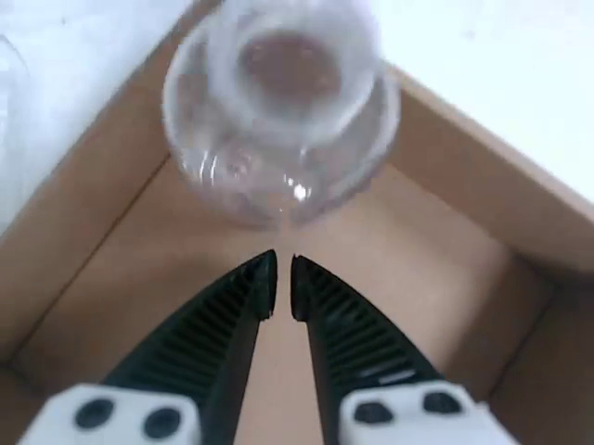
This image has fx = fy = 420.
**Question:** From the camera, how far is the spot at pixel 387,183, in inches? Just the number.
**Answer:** 6.6

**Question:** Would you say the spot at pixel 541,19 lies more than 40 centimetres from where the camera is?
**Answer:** No

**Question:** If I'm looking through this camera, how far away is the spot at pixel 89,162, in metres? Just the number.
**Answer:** 0.126

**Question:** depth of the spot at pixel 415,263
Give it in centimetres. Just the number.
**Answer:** 16.5

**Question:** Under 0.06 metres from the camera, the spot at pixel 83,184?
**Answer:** No

